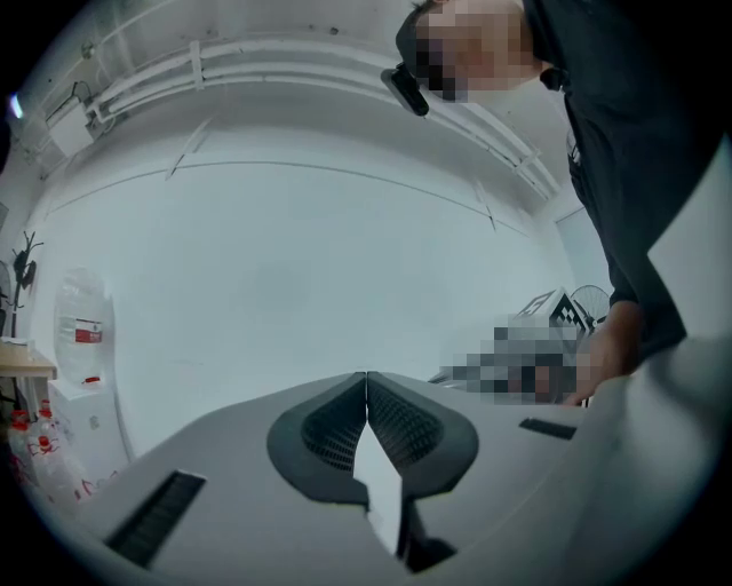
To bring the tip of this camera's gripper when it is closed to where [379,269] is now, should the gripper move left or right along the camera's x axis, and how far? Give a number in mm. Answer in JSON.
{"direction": "right", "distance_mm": 59}

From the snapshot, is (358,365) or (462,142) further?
(462,142)

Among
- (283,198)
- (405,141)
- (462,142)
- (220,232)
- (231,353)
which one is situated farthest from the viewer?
(462,142)

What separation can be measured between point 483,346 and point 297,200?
132.7cm

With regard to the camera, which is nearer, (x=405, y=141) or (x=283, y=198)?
(x=283, y=198)

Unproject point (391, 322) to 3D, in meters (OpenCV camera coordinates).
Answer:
(0.120, 0.138, 0.773)

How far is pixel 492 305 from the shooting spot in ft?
3.322

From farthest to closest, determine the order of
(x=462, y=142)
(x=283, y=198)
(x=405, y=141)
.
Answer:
(x=462, y=142)
(x=405, y=141)
(x=283, y=198)

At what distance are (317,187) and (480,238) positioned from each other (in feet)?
3.938

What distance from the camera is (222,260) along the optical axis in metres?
0.619

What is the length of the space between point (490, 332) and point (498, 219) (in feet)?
3.725

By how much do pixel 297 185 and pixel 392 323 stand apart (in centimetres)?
86.2

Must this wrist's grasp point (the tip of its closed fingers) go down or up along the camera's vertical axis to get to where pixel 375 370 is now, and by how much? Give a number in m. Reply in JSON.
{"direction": "down", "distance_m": 0.279}

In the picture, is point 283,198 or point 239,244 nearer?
point 239,244

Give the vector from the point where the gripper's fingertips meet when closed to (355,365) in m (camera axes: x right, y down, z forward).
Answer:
(-0.050, 0.251, 0.568)

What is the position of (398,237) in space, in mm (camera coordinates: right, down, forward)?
(181, -298, 907)

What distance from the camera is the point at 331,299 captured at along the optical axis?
0.719 meters

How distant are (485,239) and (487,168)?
1.373 meters

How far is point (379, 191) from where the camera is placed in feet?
3.132

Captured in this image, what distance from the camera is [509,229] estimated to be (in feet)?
4.509

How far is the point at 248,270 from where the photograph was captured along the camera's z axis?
64.6 cm

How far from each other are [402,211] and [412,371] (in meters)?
0.880

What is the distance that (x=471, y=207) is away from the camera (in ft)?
4.023

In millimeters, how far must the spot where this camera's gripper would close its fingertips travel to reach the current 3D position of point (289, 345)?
618

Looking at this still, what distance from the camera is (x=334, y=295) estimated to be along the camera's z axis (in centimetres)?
72.7

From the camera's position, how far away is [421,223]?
3.235ft

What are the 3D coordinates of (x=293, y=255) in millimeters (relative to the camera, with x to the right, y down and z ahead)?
(-315, -159, 717)
